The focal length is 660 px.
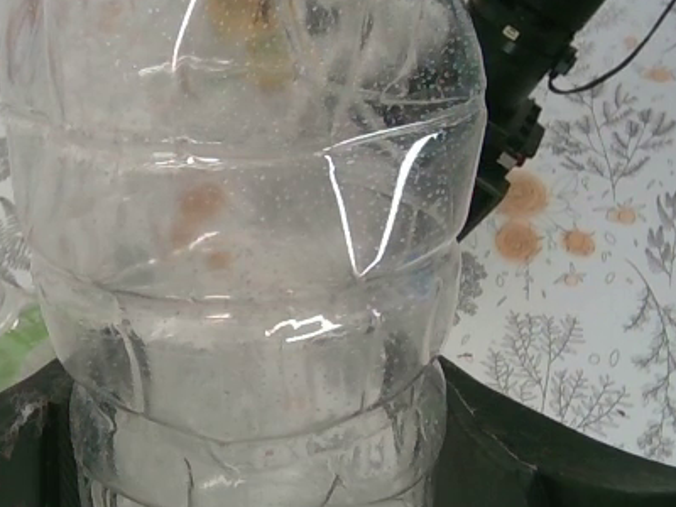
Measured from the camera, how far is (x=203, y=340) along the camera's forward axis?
0.095 meters

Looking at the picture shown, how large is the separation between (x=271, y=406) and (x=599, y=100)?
500mm

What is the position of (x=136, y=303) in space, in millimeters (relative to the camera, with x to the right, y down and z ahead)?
(-30, 7, 96)

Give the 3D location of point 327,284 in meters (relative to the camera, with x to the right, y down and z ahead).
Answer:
(-0.002, 0.005, 0.100)

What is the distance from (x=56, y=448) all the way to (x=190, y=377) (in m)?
0.025

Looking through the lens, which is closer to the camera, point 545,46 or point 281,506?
point 281,506

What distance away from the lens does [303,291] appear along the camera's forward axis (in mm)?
98

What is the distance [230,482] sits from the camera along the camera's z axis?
4.00 inches

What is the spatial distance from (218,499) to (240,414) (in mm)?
15

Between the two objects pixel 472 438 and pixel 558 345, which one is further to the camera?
pixel 558 345

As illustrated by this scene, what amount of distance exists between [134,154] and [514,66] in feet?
0.973

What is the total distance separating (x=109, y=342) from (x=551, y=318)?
0.379 m

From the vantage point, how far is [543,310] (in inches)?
17.32

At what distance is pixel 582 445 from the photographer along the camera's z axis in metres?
0.090

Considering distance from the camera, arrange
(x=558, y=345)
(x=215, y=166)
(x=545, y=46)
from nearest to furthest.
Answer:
(x=215, y=166) < (x=545, y=46) < (x=558, y=345)

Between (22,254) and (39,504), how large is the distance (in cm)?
47.6

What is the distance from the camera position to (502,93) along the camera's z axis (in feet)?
1.191

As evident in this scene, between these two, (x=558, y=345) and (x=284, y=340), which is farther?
(x=558, y=345)

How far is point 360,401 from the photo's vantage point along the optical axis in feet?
0.348

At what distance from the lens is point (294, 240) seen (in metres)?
0.098

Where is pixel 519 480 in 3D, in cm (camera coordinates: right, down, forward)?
(2.0, 2.6, 7.8)

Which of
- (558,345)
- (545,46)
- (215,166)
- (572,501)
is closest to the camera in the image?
(572,501)

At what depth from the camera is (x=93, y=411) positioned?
0.105 m
